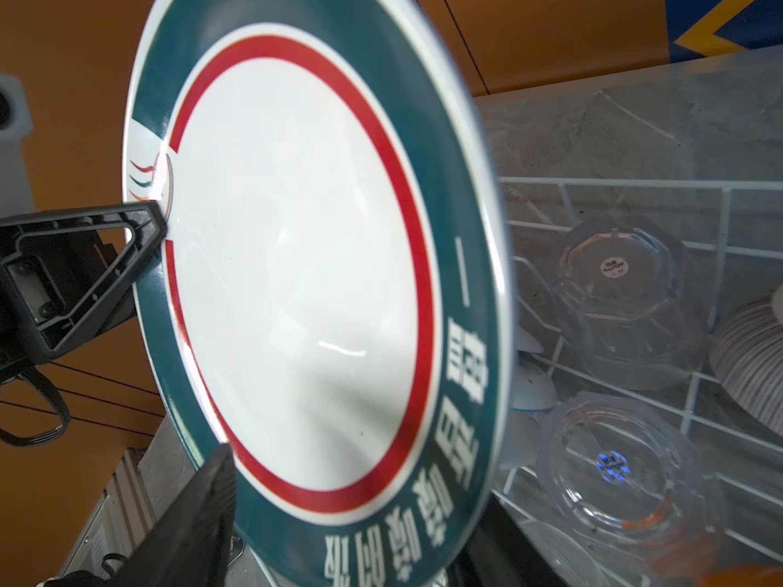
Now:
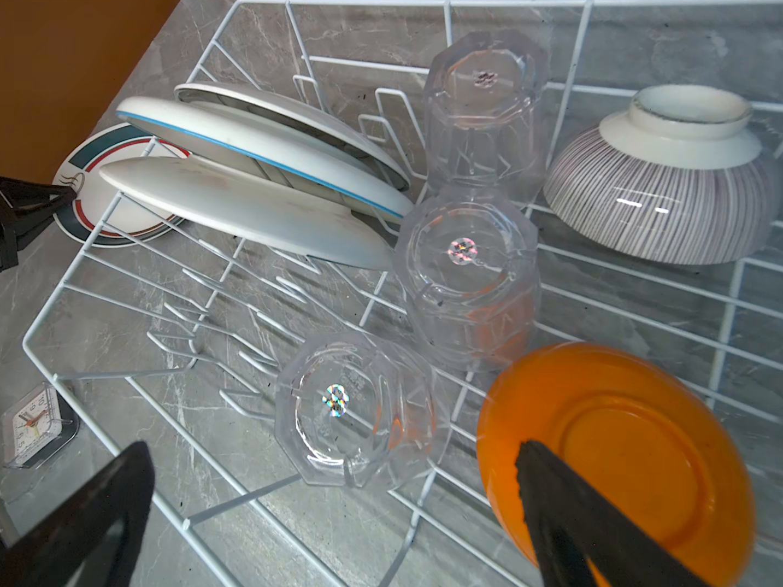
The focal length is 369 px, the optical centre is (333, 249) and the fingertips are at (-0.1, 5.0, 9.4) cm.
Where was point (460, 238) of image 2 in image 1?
[608, 450]
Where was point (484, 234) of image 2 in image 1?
[636, 449]
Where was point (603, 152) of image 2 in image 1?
[782, 340]
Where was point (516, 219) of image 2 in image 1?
[673, 440]
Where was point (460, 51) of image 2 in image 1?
[581, 235]
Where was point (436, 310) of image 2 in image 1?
[590, 536]
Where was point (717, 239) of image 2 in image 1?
out of view
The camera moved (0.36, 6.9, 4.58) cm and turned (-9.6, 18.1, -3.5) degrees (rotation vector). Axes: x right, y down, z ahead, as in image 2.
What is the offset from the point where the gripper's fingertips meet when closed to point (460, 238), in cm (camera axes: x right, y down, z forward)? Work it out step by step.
In image 1: (608, 450)
Lens distortion: small, but non-square pixels can throw off triangulation
Depth by eye ≈ 18.0 cm
Right of the camera = (x − centre x) × depth / focal length = (460 − 333) × 18.0 / 369 = 6.2 cm
Down from the camera = (y − centre y) × depth / focal length = (238 − 249) × 18.0 / 369 = -0.5 cm
Offset = (right, down, depth) − fingertips = (6.2, -0.5, 18.0) − (-0.1, 5.0, 9.4) = (6.3, -5.5, 8.6) cm
If I closed now, would that point be between the fingertips? no
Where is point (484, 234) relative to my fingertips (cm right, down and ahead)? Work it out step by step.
In image 1: (636, 449)
Lens distortion: small, but non-square pixels can throw off triangulation
Depth by eye ≈ 17.6 cm
Right of the camera = (x − centre x) × depth / focal length = (484 − 333) × 17.6 / 369 = 7.2 cm
Down from the camera = (y − centre y) × depth / focal length = (234 − 249) × 17.6 / 369 = -0.7 cm
Offset = (right, down, depth) − fingertips = (7.2, -0.7, 17.6) − (-0.1, 5.0, 9.4) = (7.3, -5.7, 8.2) cm
If I closed now, would that point be between the fingertips? no
